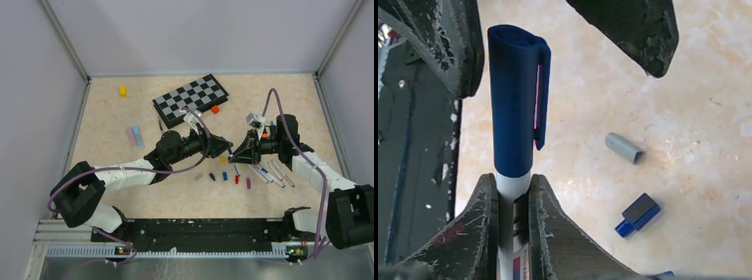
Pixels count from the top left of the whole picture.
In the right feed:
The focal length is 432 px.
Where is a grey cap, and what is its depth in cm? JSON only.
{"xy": [624, 148], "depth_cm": 32.2}
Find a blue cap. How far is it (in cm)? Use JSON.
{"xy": [640, 214], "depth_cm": 28.8}
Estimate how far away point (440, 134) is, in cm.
43.5
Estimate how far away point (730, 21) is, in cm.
34.5
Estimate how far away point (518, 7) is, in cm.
48.4
